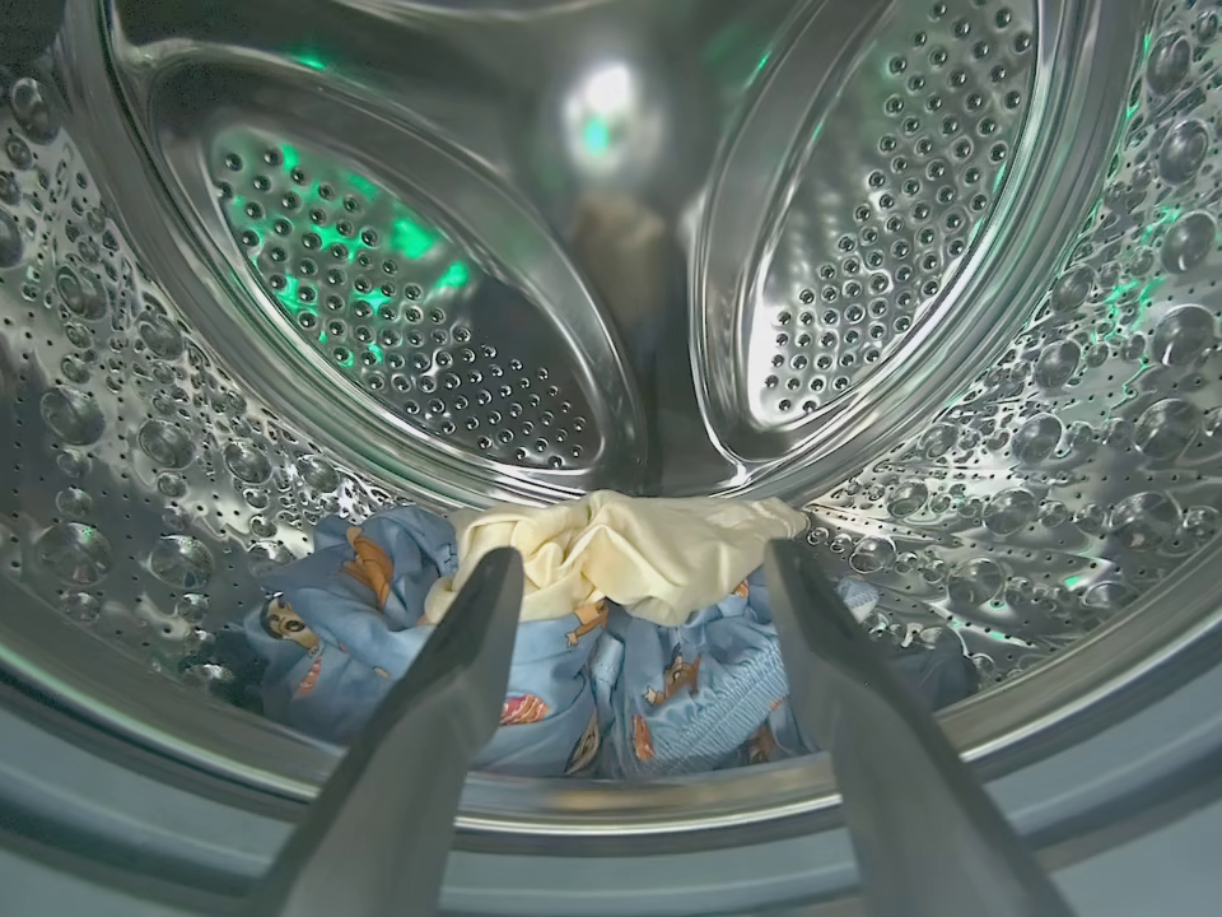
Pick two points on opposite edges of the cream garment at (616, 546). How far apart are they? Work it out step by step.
Real size ≈ 4.2 cm
Opposite edges: (616, 603), (617, 493)
Size in the image = sqrt((617 - 616)^2 + (603 - 493)^2) = 110 px
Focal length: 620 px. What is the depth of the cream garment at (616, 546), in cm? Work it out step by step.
Distance from the camera = focal length * real size / size in the image = 620 * 4.2 / 110 = 23.7 cm
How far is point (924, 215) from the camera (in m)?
0.333
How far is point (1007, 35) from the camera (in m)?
0.284
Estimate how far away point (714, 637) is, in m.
0.241
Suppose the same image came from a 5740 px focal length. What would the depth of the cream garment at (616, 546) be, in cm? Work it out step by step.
Distance from the camera = focal length * real size / size in the image = 5740 * 4.2 / 110 = 219.2 cm
